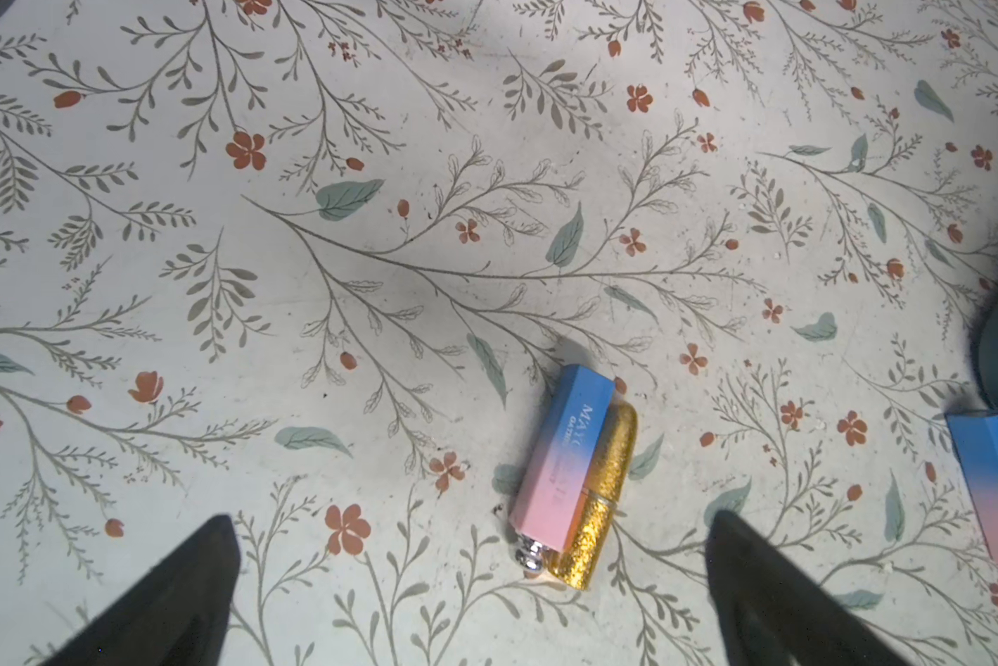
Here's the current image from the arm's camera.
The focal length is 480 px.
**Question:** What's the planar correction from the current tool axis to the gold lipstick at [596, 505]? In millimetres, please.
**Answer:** 54 mm right and 84 mm down

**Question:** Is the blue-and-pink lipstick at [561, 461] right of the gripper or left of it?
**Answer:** right

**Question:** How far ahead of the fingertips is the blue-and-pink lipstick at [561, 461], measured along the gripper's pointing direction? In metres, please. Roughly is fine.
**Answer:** 0.08 m

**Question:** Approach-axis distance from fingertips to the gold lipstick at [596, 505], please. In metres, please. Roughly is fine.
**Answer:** 0.07 m

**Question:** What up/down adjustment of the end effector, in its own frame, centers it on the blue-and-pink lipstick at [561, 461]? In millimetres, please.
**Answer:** 69 mm down

